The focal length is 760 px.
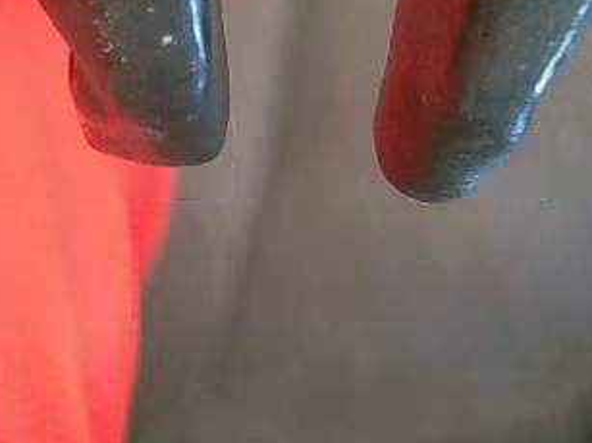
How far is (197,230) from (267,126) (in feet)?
0.259

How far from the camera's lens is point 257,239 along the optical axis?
0.510m

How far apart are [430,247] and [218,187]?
0.173 meters

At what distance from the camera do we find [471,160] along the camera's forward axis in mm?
89

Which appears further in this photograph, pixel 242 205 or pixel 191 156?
pixel 242 205

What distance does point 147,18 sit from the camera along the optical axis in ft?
0.203

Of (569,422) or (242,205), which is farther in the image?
(569,422)

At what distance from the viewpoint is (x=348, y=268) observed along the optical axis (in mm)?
545

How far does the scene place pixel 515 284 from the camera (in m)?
0.631

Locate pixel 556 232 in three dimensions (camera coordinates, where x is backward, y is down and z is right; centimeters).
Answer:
(-60.3, 0.7, 19.9)

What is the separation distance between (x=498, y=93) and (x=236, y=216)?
42.3 centimetres

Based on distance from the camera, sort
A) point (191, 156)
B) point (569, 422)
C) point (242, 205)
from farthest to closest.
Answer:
point (569, 422), point (242, 205), point (191, 156)

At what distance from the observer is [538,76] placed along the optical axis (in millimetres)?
70

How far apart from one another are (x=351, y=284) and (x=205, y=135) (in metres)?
0.476

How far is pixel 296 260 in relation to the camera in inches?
20.79

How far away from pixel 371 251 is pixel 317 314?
65 mm

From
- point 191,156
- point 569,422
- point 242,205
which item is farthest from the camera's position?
point 569,422

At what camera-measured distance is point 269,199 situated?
0.494 meters

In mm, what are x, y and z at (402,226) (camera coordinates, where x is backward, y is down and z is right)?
(-537, 3, 73)

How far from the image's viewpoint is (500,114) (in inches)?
3.01

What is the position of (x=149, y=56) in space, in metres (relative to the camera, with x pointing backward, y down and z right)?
(-0.067, -0.015, -0.013)
